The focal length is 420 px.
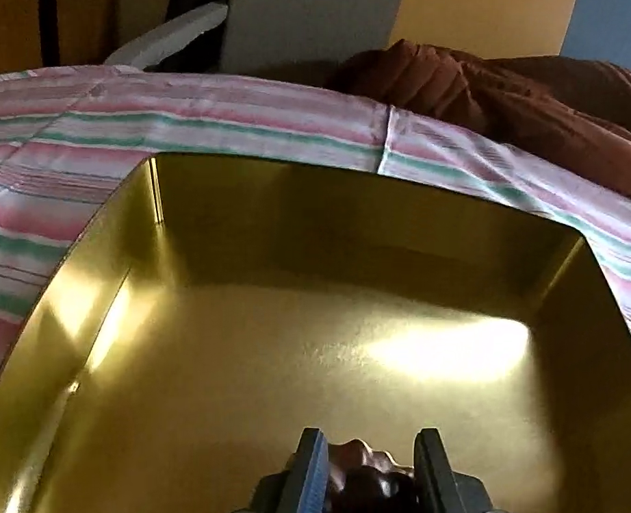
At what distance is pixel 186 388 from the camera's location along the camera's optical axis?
0.615 ft

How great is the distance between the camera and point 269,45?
88.9 cm

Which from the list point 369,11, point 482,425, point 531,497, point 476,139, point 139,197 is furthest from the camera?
point 369,11

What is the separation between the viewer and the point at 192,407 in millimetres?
180

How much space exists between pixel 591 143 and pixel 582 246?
269 millimetres

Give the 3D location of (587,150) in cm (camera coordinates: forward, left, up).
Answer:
(40.6, -30.6, 13.7)

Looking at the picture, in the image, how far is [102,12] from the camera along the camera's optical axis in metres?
1.016

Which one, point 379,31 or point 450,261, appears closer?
point 450,261

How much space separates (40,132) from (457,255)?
41.0 cm

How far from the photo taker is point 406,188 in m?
0.238

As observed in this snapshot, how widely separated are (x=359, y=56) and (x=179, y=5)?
0.557 m

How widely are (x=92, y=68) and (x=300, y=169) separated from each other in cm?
45.7

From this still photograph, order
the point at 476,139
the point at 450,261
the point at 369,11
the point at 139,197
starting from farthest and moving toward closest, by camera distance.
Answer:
the point at 369,11, the point at 476,139, the point at 450,261, the point at 139,197

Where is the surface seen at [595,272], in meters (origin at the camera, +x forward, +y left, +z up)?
(0.206, -0.160, -0.003)

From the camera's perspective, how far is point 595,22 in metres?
0.716

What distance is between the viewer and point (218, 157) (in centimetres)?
24.0

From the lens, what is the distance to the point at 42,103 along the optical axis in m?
0.410

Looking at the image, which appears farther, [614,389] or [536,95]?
[536,95]

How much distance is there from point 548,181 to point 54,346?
1.439 feet

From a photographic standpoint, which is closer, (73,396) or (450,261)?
(73,396)

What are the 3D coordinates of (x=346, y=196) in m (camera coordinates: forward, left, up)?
(0.247, -0.018, 0.035)

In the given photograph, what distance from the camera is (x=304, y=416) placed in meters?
0.182

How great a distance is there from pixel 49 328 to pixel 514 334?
24.8 centimetres
